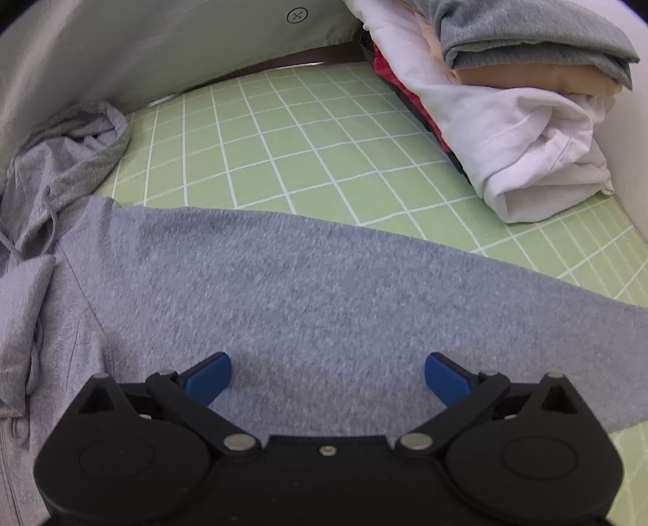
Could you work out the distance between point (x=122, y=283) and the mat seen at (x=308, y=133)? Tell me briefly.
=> Straight line: 8.1 inches.
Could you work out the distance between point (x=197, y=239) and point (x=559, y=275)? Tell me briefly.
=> Straight line: 10.8 inches.
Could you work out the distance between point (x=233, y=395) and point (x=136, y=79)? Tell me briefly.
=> Straight line: 15.3 inches.
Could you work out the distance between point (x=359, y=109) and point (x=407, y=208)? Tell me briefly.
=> Straight line: 6.1 inches.
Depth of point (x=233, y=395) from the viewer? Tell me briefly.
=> 5.5 inches from the camera.
